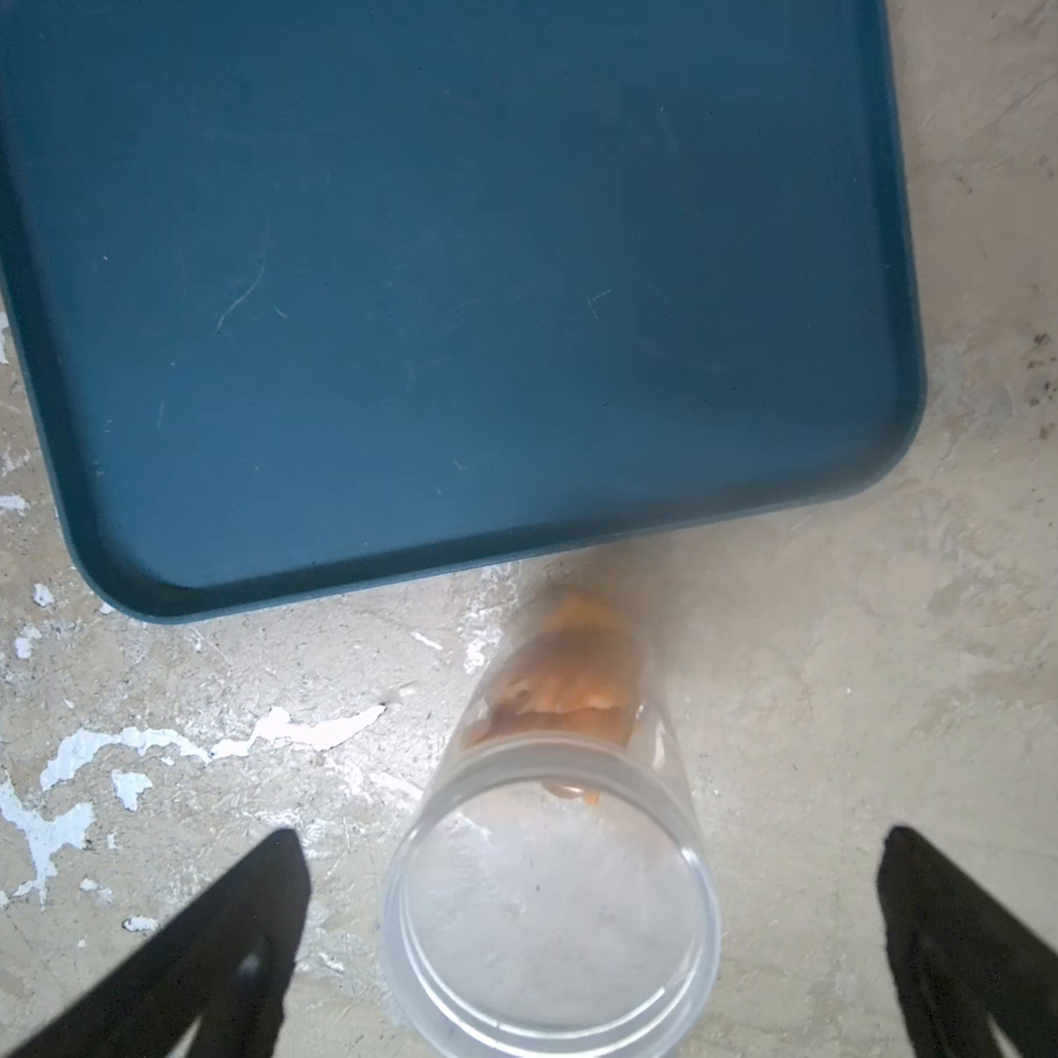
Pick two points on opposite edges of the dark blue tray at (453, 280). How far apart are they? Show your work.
Physical span ≈ 30.8 cm
Edge pixels: (10, 315), (906, 220)
Span in pixels = √((906 − 10)² + (315 − 220)²) = 901 px
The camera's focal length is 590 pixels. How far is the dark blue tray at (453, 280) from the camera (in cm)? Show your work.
Depth = focal length × physical span ÷ span in pixels = 590 × 30.8 ÷ 901 = 20.2 cm
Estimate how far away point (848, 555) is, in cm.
22.4
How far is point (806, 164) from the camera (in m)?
0.205
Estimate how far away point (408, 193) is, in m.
0.208
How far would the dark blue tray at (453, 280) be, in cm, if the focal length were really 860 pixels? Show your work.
Depth = focal length × physical span ÷ span in pixels = 860 × 30.8 ÷ 901 = 29.4 cm
